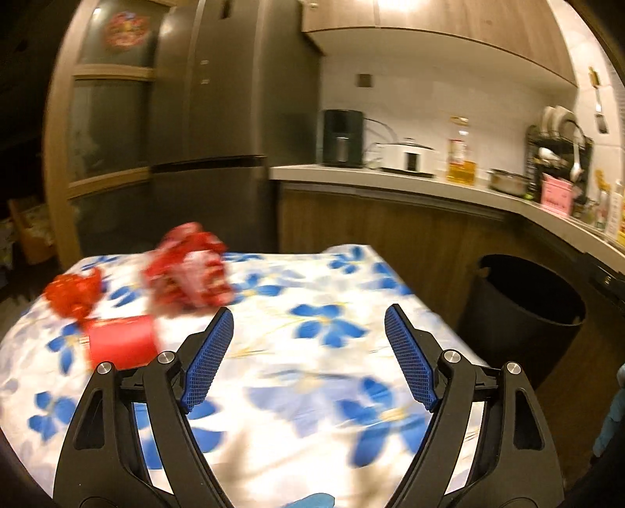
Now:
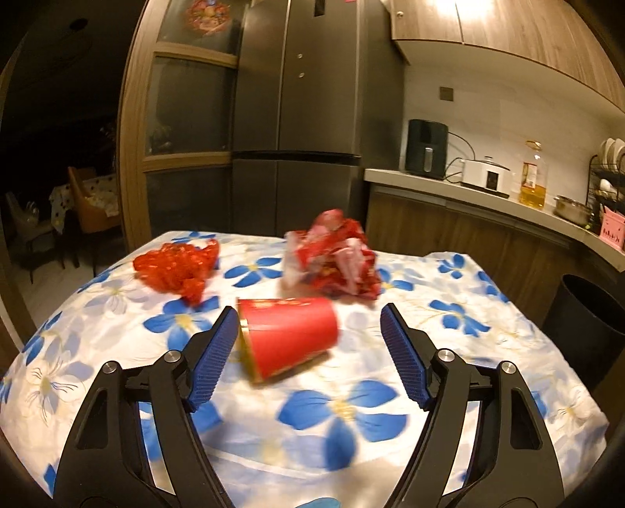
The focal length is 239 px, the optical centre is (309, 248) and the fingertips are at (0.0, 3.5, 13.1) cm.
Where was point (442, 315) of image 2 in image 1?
[301, 322]
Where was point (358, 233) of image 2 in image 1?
[210, 244]
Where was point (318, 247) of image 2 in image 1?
[160, 265]
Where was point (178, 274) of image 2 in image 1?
[69, 301]
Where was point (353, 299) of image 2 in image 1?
[206, 311]
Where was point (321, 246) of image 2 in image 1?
[162, 264]
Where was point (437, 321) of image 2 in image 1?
[289, 331]
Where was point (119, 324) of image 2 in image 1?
[33, 348]
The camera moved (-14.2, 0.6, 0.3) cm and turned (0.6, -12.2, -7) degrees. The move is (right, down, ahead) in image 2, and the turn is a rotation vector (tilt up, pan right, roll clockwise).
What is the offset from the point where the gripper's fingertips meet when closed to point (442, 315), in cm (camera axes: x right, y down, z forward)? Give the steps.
Same point in image 1: (301, 322)
Lens distortion: too large to triangulate
Depth by eye ≈ 27.8 cm
Right of the camera ≈ 18.0 cm
Down from the camera ≈ 9.0 cm
From the fingertips = (right, down, depth) - fingertips = (18.0, 9.0, 27.8) - (0.0, 3.5, 13.1) = (18.0, 5.5, 14.7) cm
Would closing now pinch that exact spot? no
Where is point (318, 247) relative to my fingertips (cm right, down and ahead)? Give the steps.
Same point in image 1: (160, 265)
Lens distortion: too large to triangulate
Depth by eye ≈ 28.3 cm
Right of the camera = (x - centre x) · depth / focal length = (318 - 309) · 28.3 / 239 = 1.1 cm
Down from the camera = (y - centre y) · depth / focal length = (247 - 248) · 28.3 / 239 = -0.1 cm
From the fingertips = (right, down, depth) - fingertips = (1.1, -0.1, 28.3) - (0.0, 3.5, 13.1) = (1.1, -3.6, 15.2) cm
Would closing now pinch that exact spot? no
